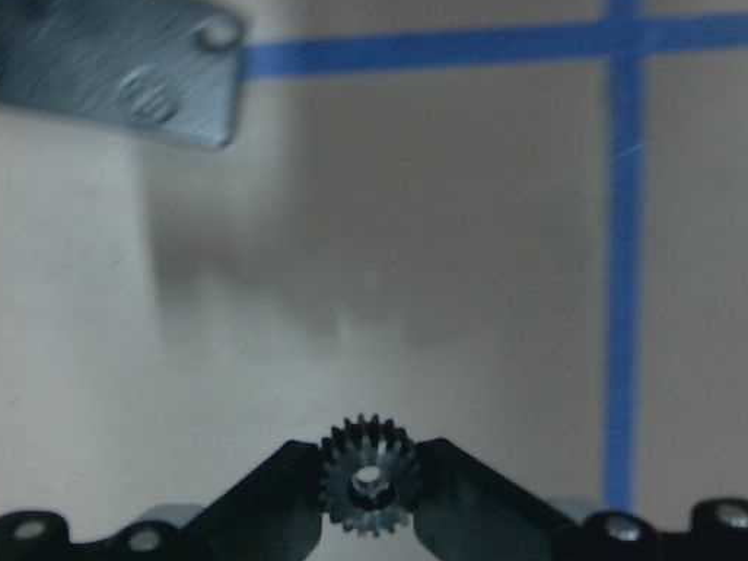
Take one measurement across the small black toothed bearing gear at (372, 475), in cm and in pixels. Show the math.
Real size ≈ 1.9 cm
Opposite edges: (324, 475), (417, 475)
Size in pixels = 417 − 324 = 93 px
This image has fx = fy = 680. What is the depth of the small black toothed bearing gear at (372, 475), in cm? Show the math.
Distance = focal length × real size / size in pixels = 680 × 1.9 / 93 = 13.9 cm
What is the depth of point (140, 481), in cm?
20.9
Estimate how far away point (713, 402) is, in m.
0.207
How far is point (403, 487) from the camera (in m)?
0.125
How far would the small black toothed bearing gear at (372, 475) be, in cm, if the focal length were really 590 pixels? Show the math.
Distance = focal length × real size / size in pixels = 590 × 1.9 / 93 = 12.1 cm
